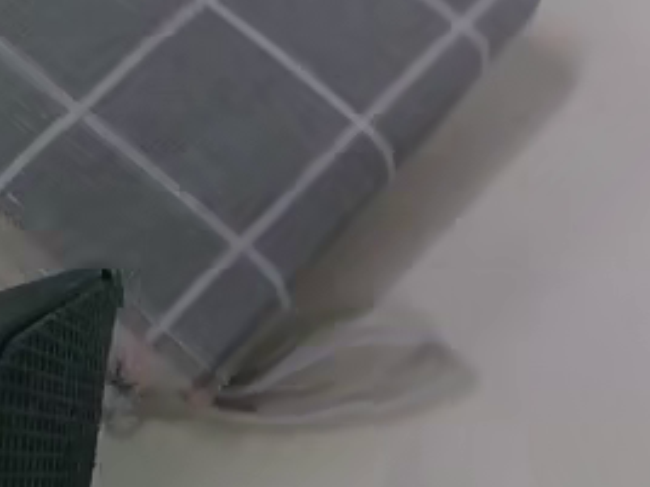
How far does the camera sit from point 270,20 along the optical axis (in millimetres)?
192

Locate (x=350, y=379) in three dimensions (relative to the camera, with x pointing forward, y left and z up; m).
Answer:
(0.181, -0.005, -0.026)

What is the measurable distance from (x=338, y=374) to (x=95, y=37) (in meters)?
0.079

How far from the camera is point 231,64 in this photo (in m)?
0.185

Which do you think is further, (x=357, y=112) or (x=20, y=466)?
(x=357, y=112)

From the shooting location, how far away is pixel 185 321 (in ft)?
0.516

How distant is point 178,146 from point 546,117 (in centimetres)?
9.5

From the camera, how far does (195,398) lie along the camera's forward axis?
16.3 centimetres

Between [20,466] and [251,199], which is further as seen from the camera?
[251,199]

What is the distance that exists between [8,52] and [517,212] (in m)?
0.109

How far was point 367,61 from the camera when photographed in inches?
7.49

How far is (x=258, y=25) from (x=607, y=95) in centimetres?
9.3

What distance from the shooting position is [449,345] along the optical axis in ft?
0.619

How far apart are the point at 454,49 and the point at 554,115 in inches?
1.63

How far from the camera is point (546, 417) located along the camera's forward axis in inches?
7.22

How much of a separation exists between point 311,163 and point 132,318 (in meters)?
0.044

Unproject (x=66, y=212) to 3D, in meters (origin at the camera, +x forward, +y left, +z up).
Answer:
(0.164, 0.043, 0.005)

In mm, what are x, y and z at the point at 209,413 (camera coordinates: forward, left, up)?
(173, 20, -30)

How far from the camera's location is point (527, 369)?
0.189 m

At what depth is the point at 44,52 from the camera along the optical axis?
0.591ft
